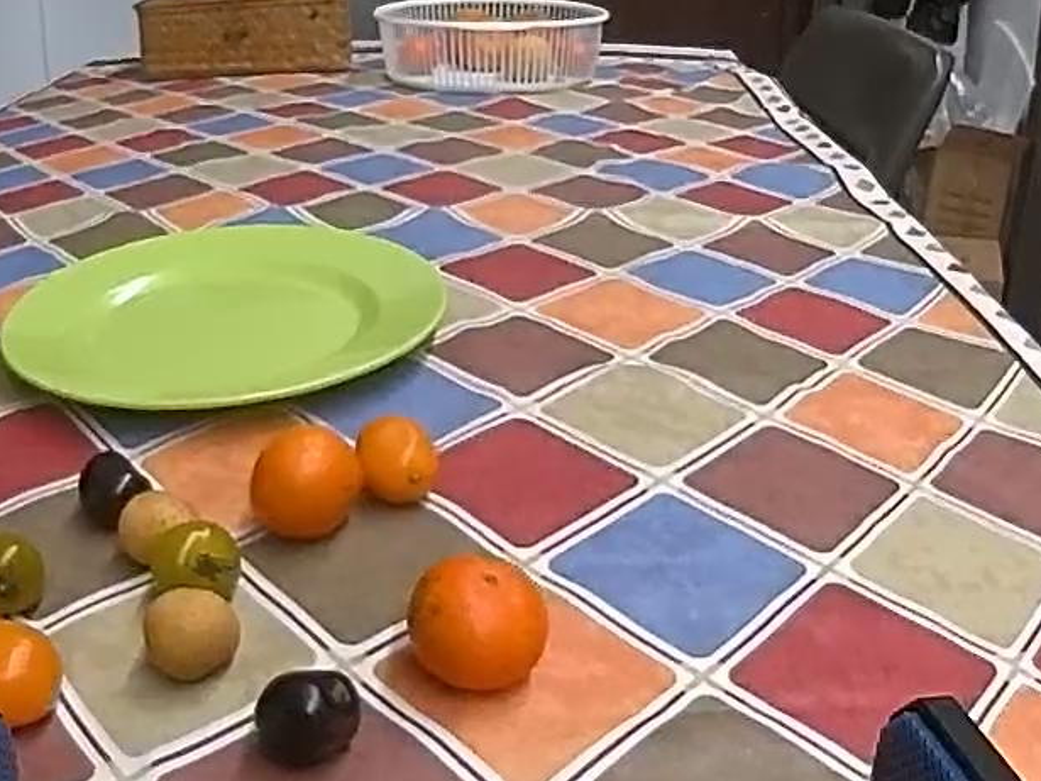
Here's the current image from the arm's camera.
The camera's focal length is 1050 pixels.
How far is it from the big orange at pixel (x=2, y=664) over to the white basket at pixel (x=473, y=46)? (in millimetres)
911 mm
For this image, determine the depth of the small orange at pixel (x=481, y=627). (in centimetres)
27.8 cm
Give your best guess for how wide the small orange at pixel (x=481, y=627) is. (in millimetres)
39 mm
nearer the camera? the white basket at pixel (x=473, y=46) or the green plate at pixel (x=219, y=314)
the green plate
